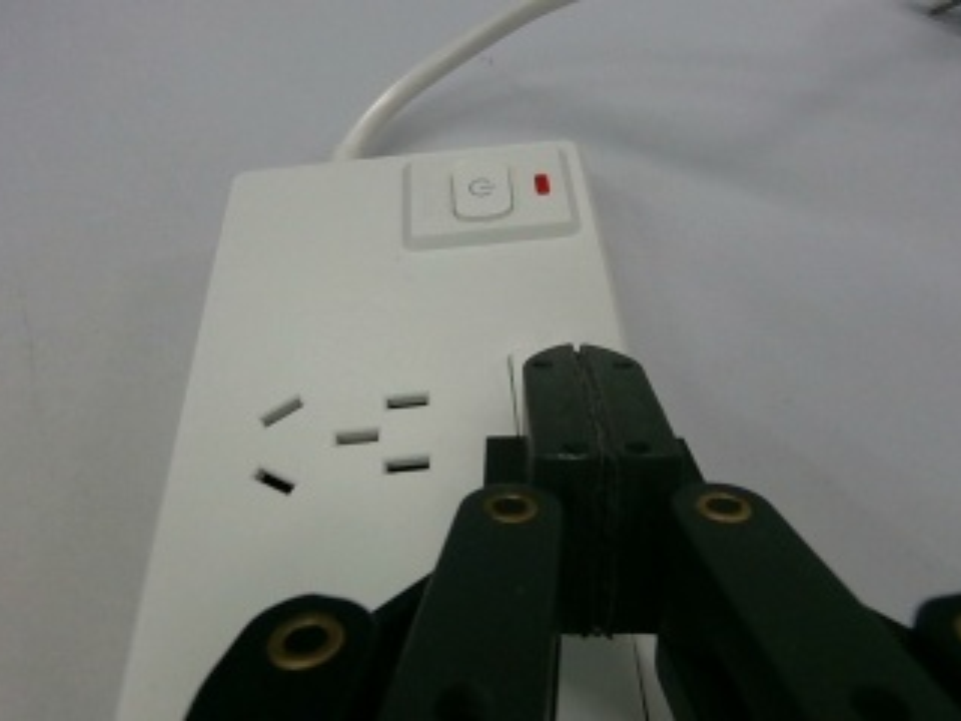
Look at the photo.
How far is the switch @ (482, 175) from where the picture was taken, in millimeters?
About 148 mm from the camera.
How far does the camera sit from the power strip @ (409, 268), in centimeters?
13.7 cm.
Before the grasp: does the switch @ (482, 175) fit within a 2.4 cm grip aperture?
Yes
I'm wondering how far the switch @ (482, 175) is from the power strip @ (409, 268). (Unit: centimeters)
Around 2.9 cm, point to point.
